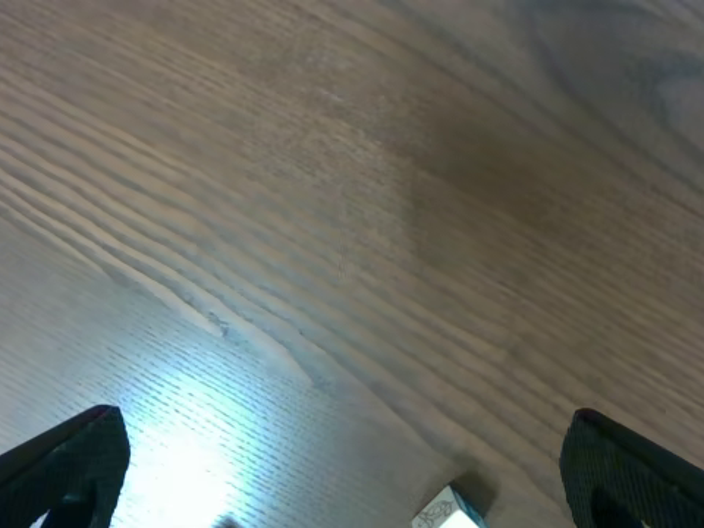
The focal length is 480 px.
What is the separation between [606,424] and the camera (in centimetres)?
8.5

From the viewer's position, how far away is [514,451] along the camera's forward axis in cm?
27.6

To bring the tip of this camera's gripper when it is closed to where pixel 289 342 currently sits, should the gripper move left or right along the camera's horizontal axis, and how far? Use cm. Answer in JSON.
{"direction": "left", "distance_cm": 3.3}

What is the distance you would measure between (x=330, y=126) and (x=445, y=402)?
0.17 metres

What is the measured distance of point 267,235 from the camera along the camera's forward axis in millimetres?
279

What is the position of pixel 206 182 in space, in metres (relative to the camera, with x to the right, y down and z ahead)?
(-0.086, -0.048, 0.279)

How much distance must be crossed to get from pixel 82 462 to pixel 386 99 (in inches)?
9.86

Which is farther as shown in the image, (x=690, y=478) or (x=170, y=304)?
(x=170, y=304)

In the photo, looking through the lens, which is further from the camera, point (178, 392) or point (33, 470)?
point (178, 392)

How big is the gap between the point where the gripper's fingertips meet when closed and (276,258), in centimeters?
19.1

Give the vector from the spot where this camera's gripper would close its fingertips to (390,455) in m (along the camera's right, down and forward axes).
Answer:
(0.026, 0.077, 0.181)

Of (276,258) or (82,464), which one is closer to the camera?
(82,464)

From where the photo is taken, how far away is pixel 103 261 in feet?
0.91

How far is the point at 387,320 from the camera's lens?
0.28 meters

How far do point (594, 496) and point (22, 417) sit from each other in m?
0.31

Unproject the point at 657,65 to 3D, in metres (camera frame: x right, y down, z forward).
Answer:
(0.181, -0.118, 0.284)

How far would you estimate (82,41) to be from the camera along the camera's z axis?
0.923ft

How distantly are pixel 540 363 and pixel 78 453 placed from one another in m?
0.25

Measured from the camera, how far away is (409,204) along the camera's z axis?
0.28 meters

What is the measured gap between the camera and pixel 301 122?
0.28m

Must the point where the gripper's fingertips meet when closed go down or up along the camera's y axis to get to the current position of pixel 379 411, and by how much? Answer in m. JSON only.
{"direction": "down", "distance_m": 0.052}

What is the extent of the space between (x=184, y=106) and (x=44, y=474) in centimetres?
25.2

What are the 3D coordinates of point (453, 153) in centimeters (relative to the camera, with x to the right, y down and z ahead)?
(6.0, -6.5, 28.1)

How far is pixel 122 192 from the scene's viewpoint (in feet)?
0.91

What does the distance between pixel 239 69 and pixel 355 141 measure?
82 mm
